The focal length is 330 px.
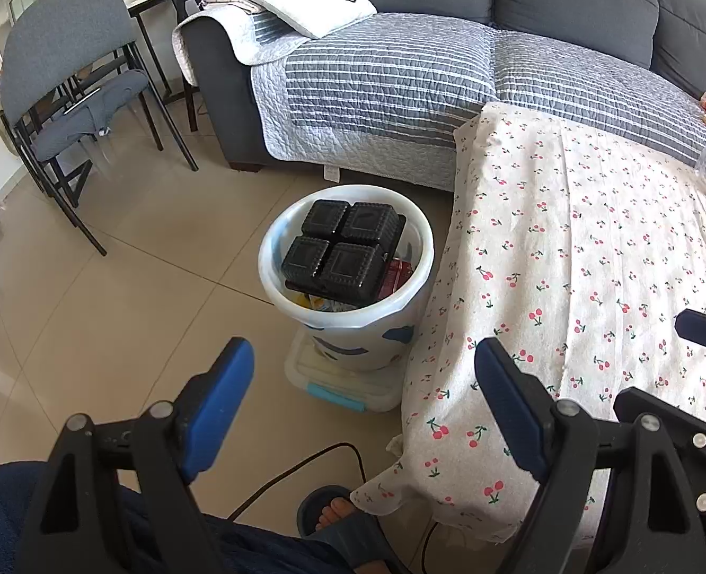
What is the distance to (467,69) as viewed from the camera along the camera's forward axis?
18.66 inches

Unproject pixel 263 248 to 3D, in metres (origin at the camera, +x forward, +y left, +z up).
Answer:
(0.347, 0.099, 0.041)

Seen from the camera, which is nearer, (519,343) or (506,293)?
(519,343)

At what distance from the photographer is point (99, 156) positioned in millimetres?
1313

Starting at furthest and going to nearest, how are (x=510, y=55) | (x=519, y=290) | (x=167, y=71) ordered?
(x=167, y=71), (x=510, y=55), (x=519, y=290)

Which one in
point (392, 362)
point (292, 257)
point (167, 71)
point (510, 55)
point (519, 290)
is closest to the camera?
point (519, 290)

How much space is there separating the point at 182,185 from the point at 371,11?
846 mm

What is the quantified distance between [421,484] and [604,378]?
0.172 metres

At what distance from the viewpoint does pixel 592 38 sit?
1.811 feet

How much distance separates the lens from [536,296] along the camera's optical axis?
0.856ft

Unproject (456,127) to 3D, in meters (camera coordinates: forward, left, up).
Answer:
(0.543, -0.196, 0.300)

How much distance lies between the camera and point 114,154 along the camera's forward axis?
4.198ft

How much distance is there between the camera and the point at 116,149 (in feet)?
4.308

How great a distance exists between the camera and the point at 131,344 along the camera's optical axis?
25.67 inches

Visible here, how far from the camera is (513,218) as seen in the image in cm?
32.3

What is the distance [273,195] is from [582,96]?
80.1 centimetres

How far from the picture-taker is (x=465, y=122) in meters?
0.525

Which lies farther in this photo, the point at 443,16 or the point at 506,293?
the point at 443,16

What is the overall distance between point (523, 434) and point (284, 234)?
0.348 meters

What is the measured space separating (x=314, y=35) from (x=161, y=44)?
5.889ft

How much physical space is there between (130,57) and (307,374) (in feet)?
3.921

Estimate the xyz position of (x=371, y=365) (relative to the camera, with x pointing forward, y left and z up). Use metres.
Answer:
(0.420, -0.023, -0.103)
